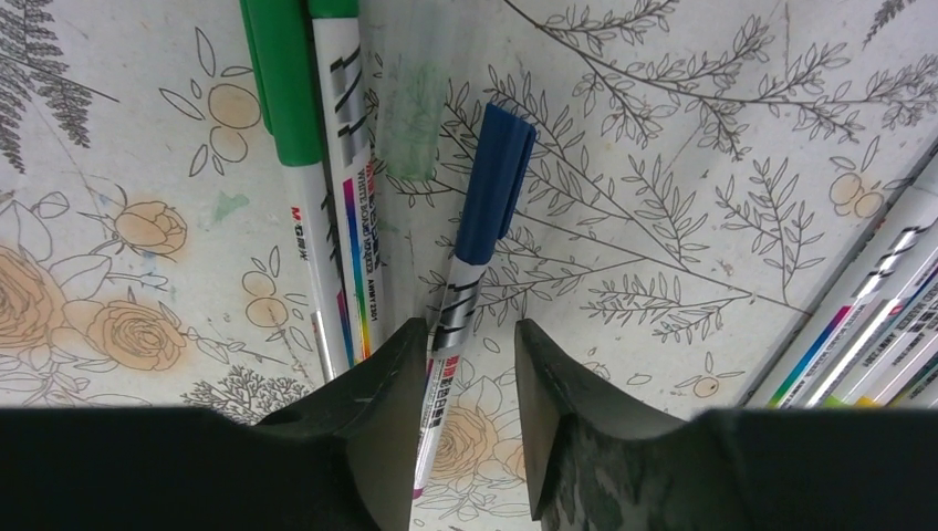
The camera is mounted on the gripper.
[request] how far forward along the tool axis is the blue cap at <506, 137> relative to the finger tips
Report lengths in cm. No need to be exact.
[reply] That'd be 2 centimetres.
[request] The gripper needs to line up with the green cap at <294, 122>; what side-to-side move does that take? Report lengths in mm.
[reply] Just about 41 millimetres left.
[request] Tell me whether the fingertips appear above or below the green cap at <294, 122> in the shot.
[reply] In the shot, the fingertips are below the green cap at <294, 122>.
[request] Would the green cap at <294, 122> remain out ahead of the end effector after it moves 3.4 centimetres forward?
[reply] no
